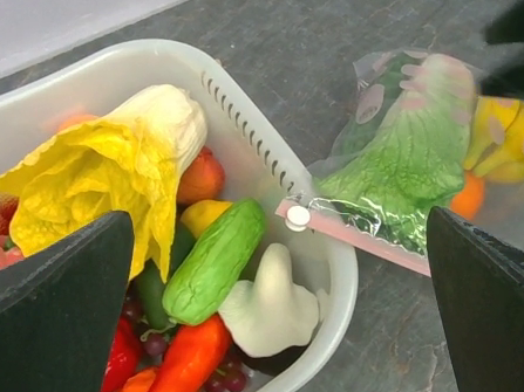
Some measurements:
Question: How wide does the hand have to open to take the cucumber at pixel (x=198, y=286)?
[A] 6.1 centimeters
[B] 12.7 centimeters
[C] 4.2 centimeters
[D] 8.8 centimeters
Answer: [C]

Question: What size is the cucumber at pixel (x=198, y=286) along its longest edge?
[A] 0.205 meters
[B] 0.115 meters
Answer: [B]

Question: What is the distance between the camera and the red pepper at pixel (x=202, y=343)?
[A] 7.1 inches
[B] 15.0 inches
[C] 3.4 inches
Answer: [B]

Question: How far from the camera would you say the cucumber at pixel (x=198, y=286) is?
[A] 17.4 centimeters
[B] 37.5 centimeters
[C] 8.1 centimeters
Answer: [B]

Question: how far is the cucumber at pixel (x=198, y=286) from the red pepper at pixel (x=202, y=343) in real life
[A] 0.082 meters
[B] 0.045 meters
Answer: [B]

